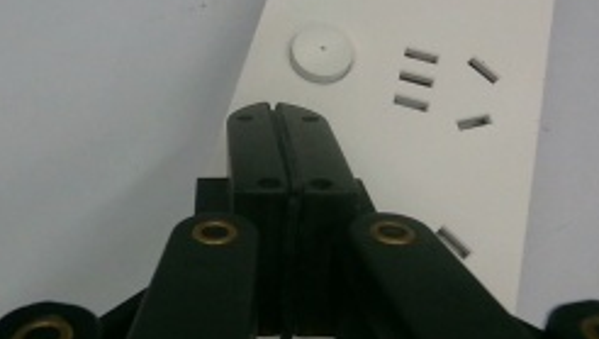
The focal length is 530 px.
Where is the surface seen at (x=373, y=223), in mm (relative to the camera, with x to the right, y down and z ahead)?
(11, 8, 79)

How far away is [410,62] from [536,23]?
34 millimetres

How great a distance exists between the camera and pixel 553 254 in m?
0.148

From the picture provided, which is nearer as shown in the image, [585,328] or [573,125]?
[585,328]

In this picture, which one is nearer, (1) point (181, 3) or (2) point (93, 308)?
(2) point (93, 308)

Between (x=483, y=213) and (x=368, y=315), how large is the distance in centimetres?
5.6

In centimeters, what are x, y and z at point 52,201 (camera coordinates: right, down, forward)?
(-6.7, 0.9, 13.6)

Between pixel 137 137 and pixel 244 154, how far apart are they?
0.066m

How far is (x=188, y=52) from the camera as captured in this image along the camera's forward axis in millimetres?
157

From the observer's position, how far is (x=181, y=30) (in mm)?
159

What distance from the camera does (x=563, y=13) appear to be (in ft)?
0.581

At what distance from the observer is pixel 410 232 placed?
0.256ft

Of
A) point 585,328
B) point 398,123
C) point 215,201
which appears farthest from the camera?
point 398,123

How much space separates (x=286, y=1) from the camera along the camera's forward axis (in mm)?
132

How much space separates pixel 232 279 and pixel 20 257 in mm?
91

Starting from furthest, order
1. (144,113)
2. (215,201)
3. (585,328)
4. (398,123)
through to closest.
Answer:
(144,113), (398,123), (215,201), (585,328)

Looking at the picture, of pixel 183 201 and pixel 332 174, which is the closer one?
pixel 332 174

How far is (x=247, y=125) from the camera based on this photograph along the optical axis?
0.328 feet

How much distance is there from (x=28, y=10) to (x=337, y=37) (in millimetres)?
100

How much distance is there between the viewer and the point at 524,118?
0.413 ft

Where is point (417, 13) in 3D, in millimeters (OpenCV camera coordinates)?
(28, -38, 134)

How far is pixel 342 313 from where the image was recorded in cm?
8.1

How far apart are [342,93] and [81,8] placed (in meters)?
0.091
